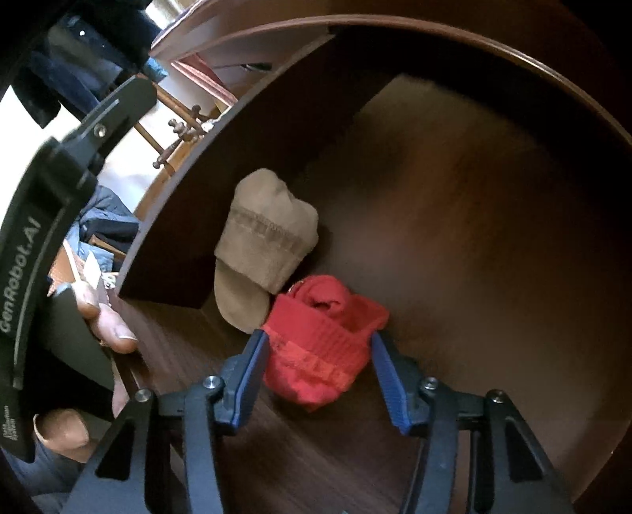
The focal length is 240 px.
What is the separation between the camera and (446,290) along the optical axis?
0.13m

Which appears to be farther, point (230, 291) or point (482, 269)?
point (230, 291)

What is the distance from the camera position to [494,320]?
0.365 feet

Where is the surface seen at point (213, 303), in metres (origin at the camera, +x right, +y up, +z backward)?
(-0.079, -0.024, -0.171)

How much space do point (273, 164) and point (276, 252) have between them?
61 mm

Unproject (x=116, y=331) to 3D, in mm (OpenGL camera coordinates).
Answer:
(-96, -28, -83)

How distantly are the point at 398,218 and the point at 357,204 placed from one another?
0.096 feet

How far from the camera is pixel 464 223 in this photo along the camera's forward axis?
0.13 m

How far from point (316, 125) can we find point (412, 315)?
14.1 cm

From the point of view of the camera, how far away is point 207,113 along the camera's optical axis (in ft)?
3.95

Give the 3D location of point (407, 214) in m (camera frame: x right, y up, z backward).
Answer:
(0.056, 0.036, -0.143)

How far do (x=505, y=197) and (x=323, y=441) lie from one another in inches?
7.79

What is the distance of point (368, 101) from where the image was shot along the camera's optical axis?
16.8 cm

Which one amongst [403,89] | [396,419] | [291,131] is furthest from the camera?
[403,89]

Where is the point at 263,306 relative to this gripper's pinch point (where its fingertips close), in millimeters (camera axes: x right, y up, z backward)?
(-35, 15, -19)

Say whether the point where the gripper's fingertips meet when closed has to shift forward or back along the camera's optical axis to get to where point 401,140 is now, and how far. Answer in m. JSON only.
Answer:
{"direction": "forward", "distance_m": 0.026}

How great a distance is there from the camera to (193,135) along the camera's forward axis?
97.9 cm

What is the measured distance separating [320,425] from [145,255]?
145 mm

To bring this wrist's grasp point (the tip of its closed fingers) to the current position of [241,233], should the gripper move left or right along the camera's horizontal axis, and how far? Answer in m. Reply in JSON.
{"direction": "left", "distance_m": 0.045}

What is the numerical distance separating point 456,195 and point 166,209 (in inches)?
6.84

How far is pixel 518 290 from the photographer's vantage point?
109mm

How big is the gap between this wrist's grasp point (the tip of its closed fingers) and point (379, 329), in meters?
0.03

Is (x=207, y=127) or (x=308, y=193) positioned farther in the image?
(x=207, y=127)

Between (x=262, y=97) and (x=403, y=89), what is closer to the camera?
(x=262, y=97)

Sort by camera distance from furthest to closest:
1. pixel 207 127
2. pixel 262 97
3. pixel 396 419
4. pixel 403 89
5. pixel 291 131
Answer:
pixel 207 127
pixel 403 89
pixel 291 131
pixel 262 97
pixel 396 419

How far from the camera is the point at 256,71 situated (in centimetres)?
23.8

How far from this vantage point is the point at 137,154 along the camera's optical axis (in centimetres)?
103.4
